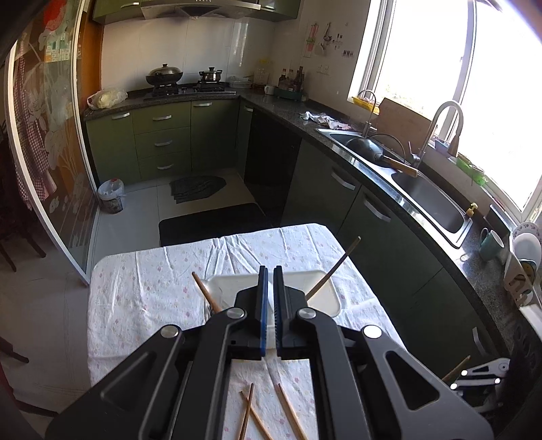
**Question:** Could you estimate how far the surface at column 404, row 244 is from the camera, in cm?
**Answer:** 56.4 centimetres

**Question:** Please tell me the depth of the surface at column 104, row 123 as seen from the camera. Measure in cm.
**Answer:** 106.3 centimetres

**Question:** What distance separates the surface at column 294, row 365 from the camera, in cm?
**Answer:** 28.3 centimetres

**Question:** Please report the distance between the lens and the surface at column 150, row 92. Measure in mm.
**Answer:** 1383 millimetres

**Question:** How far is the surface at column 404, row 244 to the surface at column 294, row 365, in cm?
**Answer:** 50.8 centimetres

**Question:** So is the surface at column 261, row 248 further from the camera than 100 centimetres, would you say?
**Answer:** No

